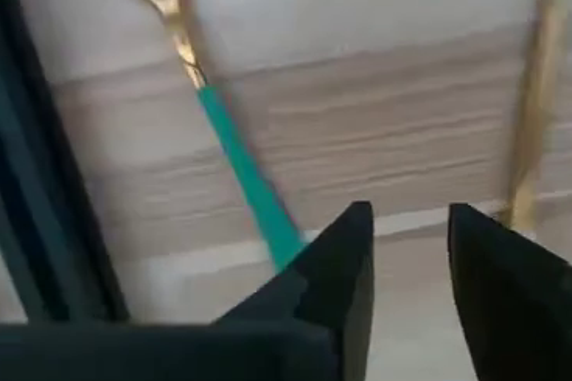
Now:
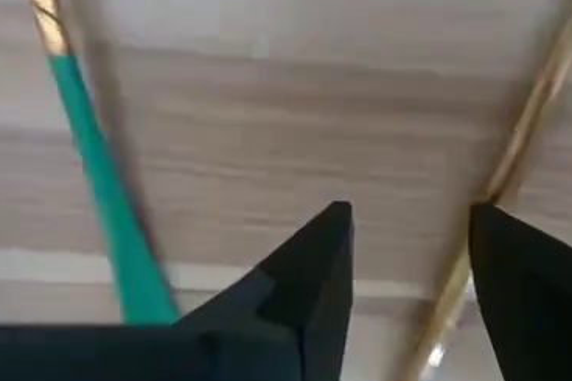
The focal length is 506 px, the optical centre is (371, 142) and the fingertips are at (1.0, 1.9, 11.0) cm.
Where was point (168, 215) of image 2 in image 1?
[297, 193]
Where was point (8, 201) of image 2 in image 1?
[181, 213]
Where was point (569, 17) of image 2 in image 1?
out of view
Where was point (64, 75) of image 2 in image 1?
[210, 106]
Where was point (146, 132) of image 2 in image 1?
[271, 133]
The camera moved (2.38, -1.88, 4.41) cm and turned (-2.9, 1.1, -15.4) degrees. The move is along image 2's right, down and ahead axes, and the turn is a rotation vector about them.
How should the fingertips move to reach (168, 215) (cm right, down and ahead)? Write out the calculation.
In image 1: (297, 193)
Lens distortion: small
Corrected for the turn = (297, 193) rotated by (2.9, -1.1, 15.4) degrees = (280, 145)
Parallax in x = 280 − 168 = 112 px
Pixels from centre = 280 − 371 = -91 px
Depth = (focal length × move right − pixels from centre × move ahead) ÷ parallax = (506 × 2.38 − (-91) × 4.41) ÷ 112 = (1204.28 − (-401.31)) ÷ 112 = 1605.59 ÷ 112 = 14.3 cm
Right of the camera = (x − centre x) × depth ÷ focal length = (168 − 371) × 14.3 ÷ 506 = -5.7 cm
Down from the camera = (y − centre y) × depth ÷ focal length = (215 − 142) × 14.3 ÷ 506 = 2.1 cm
Offset = (right, down, depth) − fingertips = (-5.7, 2.1, 14.3) − (1.0, 1.9, 11.0) = (-6.7, 0.2, 3.3) cm
Would the fingertips close on that exact spot? no
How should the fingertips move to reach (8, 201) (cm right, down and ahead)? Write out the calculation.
In image 1: (181, 213)
Lens distortion: small
Corrected for the turn = (181, 213) rotated by (2.9, -1.1, 15.4) degrees = (162, 133)
Parallax in x = 162 − 8 = 154 px
Pixels from centre = 162 − 371 = -209 px
Depth = (focal length × move right − pixels from centre × move ahead) ÷ parallax = (506 × 2.38 − (-209) × 4.41) ÷ 154 = (1204.28 − (-921.69)) ÷ 154 = 2125.97 ÷ 154 = 13.8 cm
Right of the camera ≈ -10.1 cm
Down from the camera ≈ 1.6 cm
Offset = (right, down, depth) − fingertips = (-10.1, 1.6, 13.8) − (1.0, 1.9, 11.0) = (-11.1, -0.3, 2.8) cm
Would the fingertips close on that exact spot? no
